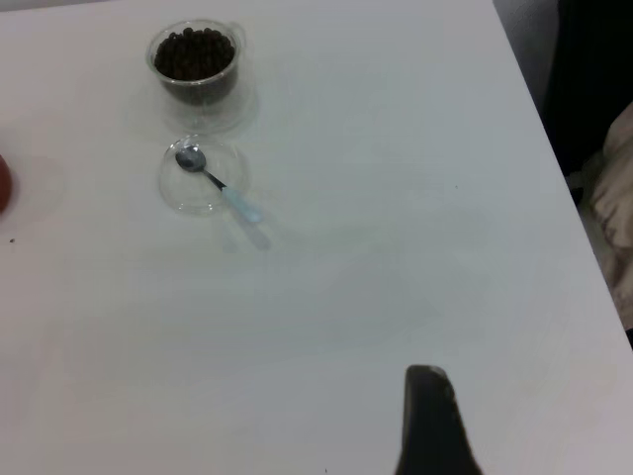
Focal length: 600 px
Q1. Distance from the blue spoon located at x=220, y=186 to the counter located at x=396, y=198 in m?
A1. 0.17

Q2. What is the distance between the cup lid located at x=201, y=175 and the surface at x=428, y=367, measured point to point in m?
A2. 0.28

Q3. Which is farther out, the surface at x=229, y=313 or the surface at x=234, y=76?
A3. surface at x=234, y=76

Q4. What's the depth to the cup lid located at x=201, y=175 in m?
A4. 0.58

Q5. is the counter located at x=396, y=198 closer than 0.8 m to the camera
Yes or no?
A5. Yes

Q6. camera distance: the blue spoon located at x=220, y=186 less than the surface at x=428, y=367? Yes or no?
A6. No

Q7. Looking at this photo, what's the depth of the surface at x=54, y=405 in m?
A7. 0.47

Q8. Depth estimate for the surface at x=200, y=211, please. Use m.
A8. 0.56

